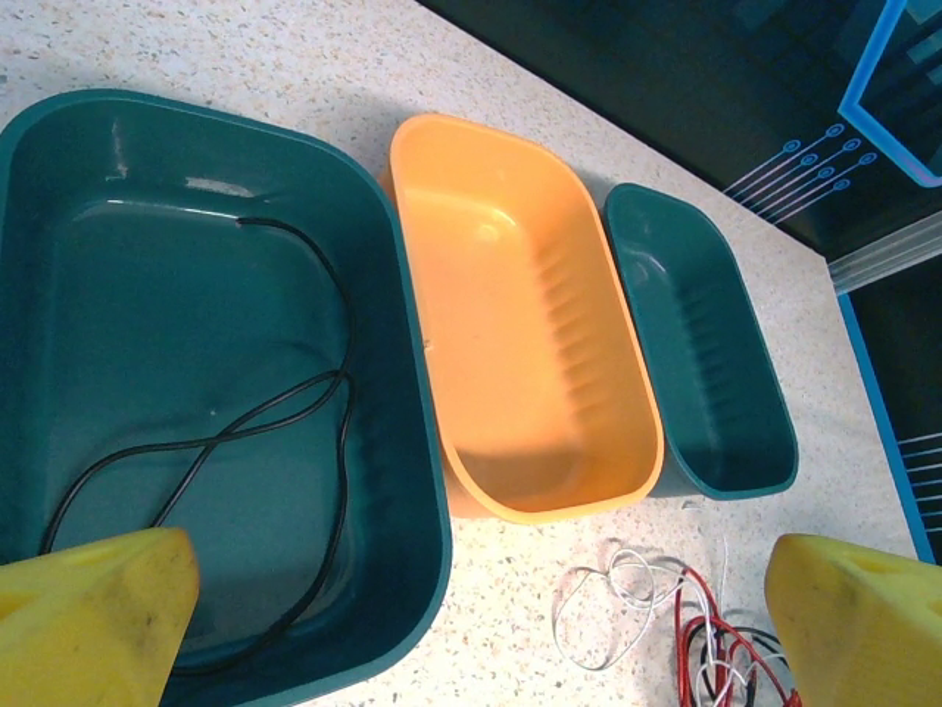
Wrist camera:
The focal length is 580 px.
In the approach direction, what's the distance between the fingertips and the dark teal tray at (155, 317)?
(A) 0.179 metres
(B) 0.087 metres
(A)

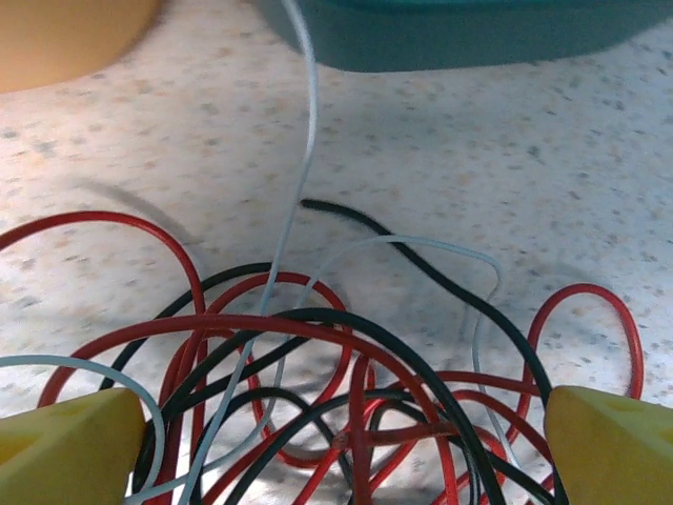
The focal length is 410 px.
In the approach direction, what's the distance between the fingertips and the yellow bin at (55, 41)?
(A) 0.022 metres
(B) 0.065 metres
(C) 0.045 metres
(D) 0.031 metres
(C)

